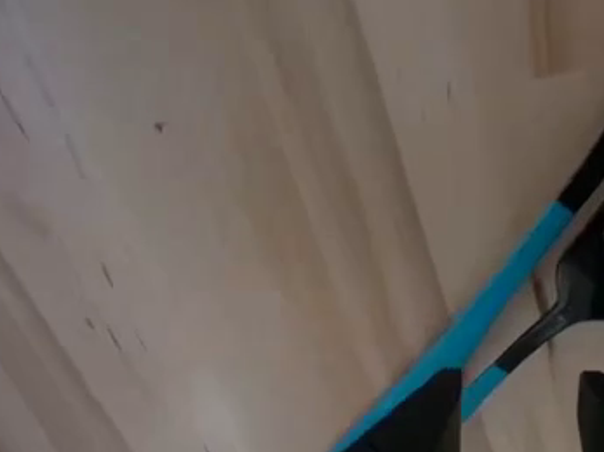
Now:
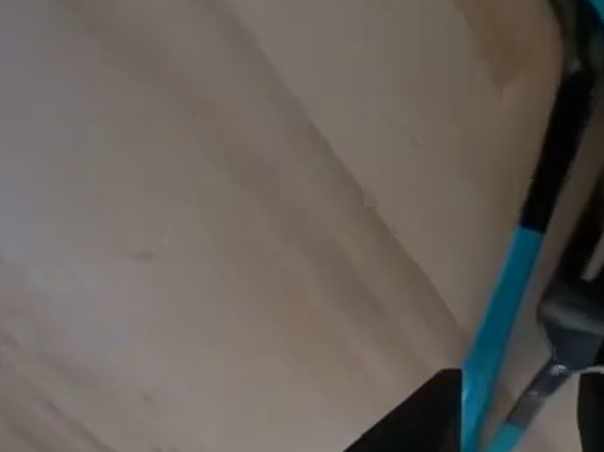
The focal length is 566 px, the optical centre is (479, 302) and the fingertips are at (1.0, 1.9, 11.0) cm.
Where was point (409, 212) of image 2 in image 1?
[433, 164]
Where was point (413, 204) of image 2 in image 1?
[439, 157]
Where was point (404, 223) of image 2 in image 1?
[425, 172]
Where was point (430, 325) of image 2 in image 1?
[417, 268]
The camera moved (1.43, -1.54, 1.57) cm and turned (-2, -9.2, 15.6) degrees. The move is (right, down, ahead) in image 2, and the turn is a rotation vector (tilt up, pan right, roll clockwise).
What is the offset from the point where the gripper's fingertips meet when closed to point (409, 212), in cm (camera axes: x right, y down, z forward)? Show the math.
Same point in image 1: (433, 164)
Lens distortion: small
With the camera's turn undone = (433, 164) rotated by (2, 9.2, -15.6) degrees = (485, 149)
Shift in x = 485 - 409 = 76 px
Pixels from centre = 485 - 479 = 6 px
Depth = (focal length * move right - pixels from centre * move ahead) / shift = (566 * 1.43 - 6 * 1.57) / 76 = (809.38 - 9.42) / 76 = 799.96 / 76 = 10.5 cm
Right of the camera = (x - centre x) * depth / focal length = (409 - 479) * 10.5 / 566 = -1.3 cm
Down from the camera = (y - centre y) * depth / focal length = (212 - 302) * 10.5 / 566 = -1.7 cm
From the fingertips = (right, down, depth) - fingertips = (-1.3, -1.7, 10.5) - (1.0, 1.9, 11.0) = (-2.3, -3.6, -0.5) cm
Between the fingers? no
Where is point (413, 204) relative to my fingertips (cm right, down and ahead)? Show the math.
Same point in image 1: (439, 157)
Lens distortion: small
With the camera's turn undone = (439, 157) rotated by (2, 9.2, -15.6) degrees = (489, 140)
Shift in x = 489 - 413 = 76 px
Pixels from centre = 489 - 479 = 10 px
Depth = (focal length * move right - pixels from centre * move ahead) / shift = (566 * 1.43 - 10 * 1.57) / 76 = (809.38 - 15.7) / 76 = 793.68 / 76 = 10.4 cm
Right of the camera = (x - centre x) * depth / focal length = (413 - 479) * 10.4 / 566 = -1.2 cm
Down from the camera = (y - centre y) * depth / focal length = (204 - 302) * 10.4 / 566 = -1.8 cm
From the fingertips = (right, down, depth) - fingertips = (-1.2, -1.8, 10.4) - (1.0, 1.9, 11.0) = (-2.2, -3.7, -0.6) cm
Between the fingers? no
